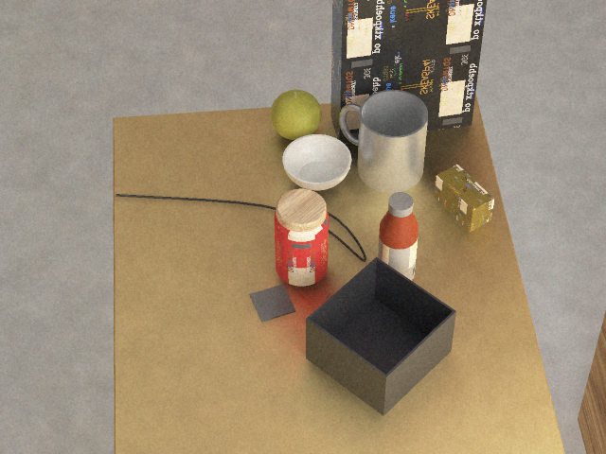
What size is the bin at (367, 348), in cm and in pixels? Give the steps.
True span: about 15.2 cm
Endpoints: (341, 384), (416, 284)
Span in pixels = sqrt((416 - 341)^2 + (384 - 284)^2) = 125 px
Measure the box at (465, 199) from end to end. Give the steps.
True span: about 9.1 cm
Endpoints: (439, 174), (488, 221)
Span in pixels = sqrt((488 - 439)^2 + (221 - 174)^2) = 68 px
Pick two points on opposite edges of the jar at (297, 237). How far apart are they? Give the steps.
True span: about 6.6 cm
Endpoints: (275, 237), (328, 237)
Span in pixels = 328 - 275 = 53 px
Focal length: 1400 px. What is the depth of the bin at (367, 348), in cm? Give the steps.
Depth = focal length * true span / span in pixels = 1400 * 15.2 / 125 = 170.2 cm
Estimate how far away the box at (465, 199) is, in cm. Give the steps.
Depth = focal length * true span / span in pixels = 1400 * 9.1 / 68 = 187.4 cm
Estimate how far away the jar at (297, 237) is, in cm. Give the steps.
Depth = focal length * true span / span in pixels = 1400 * 6.6 / 53 = 174.3 cm
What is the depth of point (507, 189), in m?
3.171
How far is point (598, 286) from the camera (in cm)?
298.8
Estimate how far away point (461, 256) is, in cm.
184.7
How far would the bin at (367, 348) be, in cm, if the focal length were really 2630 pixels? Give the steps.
Depth = focal length * true span / span in pixels = 2630 * 15.2 / 125 = 319.8 cm
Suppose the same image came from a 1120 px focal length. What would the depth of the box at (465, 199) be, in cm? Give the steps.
Depth = focal length * true span / span in pixels = 1120 * 9.1 / 68 = 149.9 cm
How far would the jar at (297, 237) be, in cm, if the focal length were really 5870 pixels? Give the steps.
Depth = focal length * true span / span in pixels = 5870 * 6.6 / 53 = 731.0 cm
